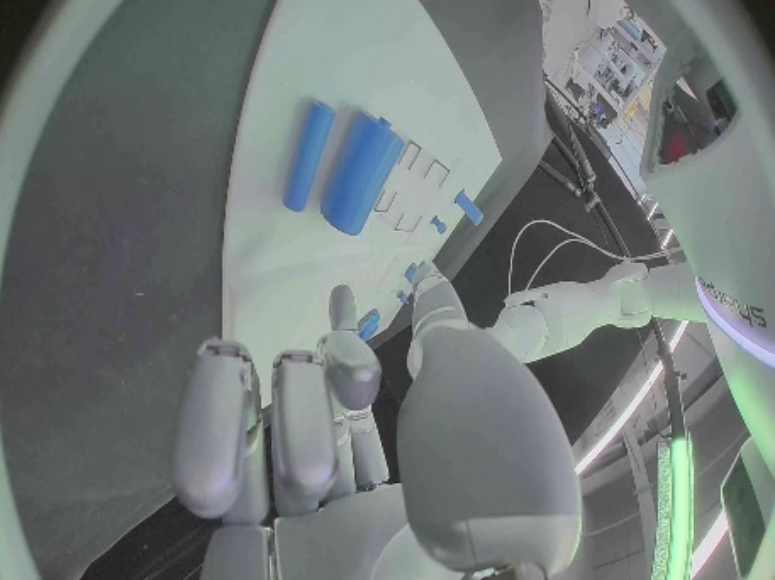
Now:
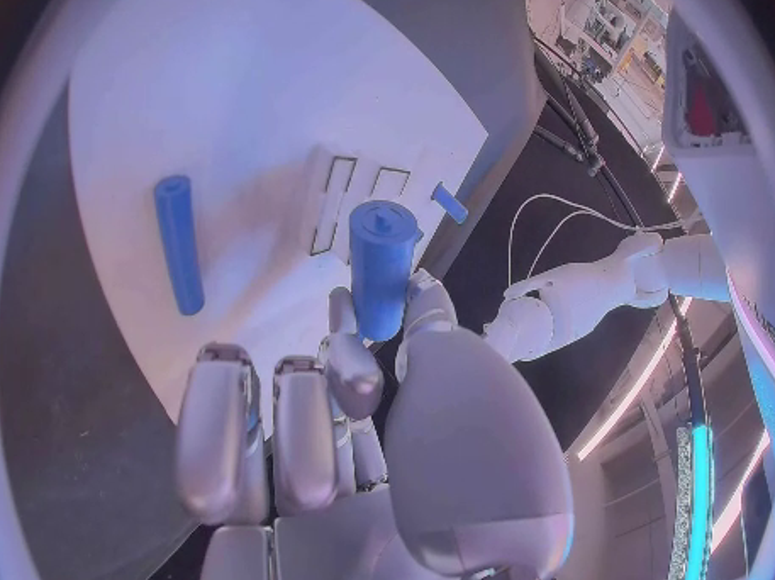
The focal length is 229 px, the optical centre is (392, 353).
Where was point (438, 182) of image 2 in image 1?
[461, 189]
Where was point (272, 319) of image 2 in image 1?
[330, 259]
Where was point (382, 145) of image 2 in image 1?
[434, 146]
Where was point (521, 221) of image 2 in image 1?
[522, 241]
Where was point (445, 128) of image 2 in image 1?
[473, 145]
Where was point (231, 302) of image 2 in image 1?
[313, 226]
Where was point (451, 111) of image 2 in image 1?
[480, 133]
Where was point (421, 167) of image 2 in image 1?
[454, 171]
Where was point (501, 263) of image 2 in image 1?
[501, 276]
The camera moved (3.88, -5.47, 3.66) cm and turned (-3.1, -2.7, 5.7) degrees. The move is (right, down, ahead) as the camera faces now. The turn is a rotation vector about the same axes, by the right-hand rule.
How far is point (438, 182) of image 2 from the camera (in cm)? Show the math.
In image 1: (461, 189)
Lens distortion: too large to triangulate
Depth by eye ≈ 24.0 cm
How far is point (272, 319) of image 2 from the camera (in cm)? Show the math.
In image 1: (330, 259)
Lens distortion: too large to triangulate
Depth by eye ≈ 16.6 cm
